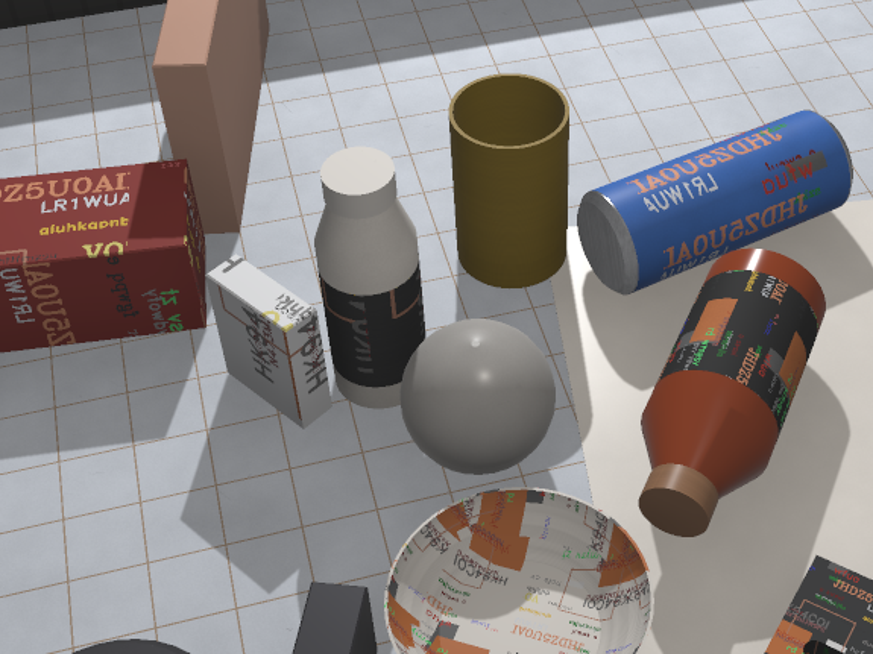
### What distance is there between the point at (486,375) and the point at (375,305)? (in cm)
6.0 cm.

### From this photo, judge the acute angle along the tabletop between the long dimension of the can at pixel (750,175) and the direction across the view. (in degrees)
27 deg.

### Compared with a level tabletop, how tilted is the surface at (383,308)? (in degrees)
90 deg.

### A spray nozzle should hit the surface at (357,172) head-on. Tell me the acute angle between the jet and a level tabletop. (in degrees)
90 deg.

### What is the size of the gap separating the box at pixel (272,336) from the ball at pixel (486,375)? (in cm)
3.8 cm.

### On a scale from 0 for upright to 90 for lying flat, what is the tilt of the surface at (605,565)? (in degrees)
42 deg.

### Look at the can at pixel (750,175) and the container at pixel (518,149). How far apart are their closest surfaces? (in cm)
0.5 cm.

